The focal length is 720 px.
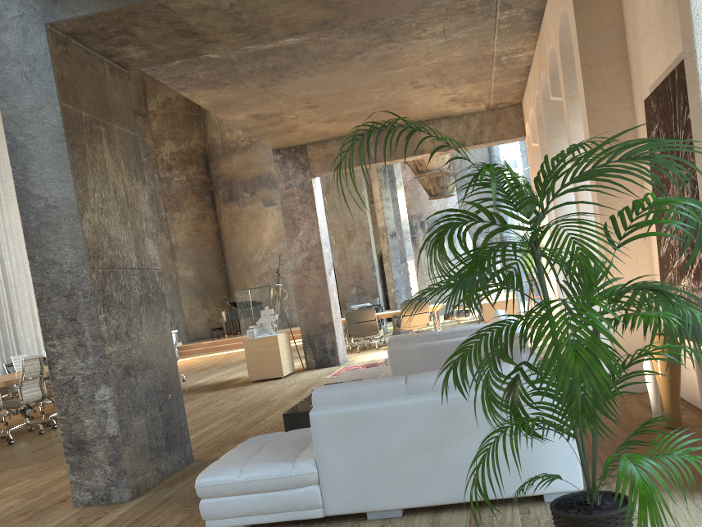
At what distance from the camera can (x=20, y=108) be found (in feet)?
16.7

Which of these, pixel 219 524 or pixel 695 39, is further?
pixel 219 524

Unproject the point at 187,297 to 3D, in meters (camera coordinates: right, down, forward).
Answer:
(-6.21, 1.30, 27.58)

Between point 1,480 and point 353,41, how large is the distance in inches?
220

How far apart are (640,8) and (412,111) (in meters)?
6.05

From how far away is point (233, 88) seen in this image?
9007mm

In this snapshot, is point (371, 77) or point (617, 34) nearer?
point (617, 34)

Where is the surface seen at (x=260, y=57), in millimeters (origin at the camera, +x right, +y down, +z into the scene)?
(-964, -2188, 8092)

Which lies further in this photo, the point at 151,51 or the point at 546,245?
the point at 151,51

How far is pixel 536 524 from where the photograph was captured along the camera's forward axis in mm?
3227

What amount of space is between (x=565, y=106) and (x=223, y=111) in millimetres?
4670

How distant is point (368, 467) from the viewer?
368 centimetres

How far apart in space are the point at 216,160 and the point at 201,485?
24.9m

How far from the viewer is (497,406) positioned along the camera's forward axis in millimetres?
2799

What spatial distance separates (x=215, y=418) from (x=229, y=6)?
4.81 metres

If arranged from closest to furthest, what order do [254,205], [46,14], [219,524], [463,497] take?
[463,497] → [219,524] → [46,14] → [254,205]

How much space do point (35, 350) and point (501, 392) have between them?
16820 mm

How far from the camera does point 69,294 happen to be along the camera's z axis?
198 inches

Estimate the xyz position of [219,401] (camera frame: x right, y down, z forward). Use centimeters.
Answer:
(-183, 192, 997)

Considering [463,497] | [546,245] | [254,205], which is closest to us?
[546,245]

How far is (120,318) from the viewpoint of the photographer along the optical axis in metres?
5.26

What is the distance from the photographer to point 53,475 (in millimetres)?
6312

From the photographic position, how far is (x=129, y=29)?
5343 millimetres
